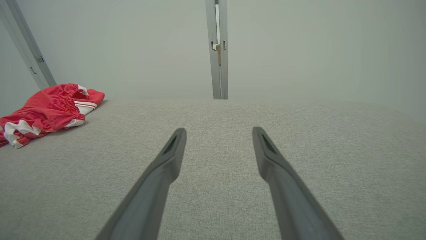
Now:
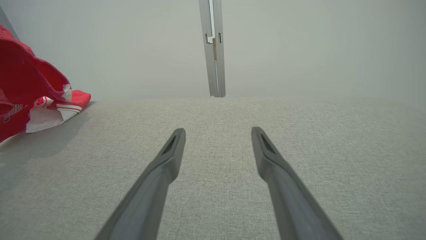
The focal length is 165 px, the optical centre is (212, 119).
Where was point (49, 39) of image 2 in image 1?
[64, 41]
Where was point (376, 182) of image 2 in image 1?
[358, 169]
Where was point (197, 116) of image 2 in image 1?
[204, 114]
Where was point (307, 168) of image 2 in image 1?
[299, 158]
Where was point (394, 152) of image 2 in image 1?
[376, 147]
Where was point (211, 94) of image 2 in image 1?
[214, 97]
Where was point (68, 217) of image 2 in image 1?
[94, 192]
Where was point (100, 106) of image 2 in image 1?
[114, 104]
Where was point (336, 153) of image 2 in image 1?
[325, 147]
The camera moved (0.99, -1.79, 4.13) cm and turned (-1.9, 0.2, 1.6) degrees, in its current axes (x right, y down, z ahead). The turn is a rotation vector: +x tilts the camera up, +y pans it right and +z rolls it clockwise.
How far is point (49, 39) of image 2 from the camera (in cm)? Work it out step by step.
Match in image 1: (64, 41)
Lens distortion: too large to triangulate
Depth: about 76.0 cm
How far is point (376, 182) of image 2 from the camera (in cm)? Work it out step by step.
Match in image 1: (358, 169)
Lens distortion: too large to triangulate
Depth: about 19.7 cm
